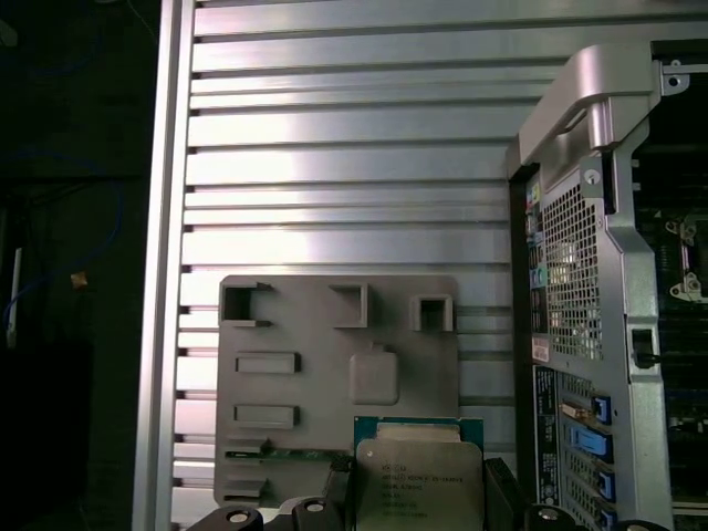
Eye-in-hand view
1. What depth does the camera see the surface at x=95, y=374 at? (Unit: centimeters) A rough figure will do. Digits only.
131
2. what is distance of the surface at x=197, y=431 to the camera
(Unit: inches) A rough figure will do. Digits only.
16
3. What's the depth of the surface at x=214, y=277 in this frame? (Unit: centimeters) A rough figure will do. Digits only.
43
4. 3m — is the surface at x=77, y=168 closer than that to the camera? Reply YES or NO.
YES
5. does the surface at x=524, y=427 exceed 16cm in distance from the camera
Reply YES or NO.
YES
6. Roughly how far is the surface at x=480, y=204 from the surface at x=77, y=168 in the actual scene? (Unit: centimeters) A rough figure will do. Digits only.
141
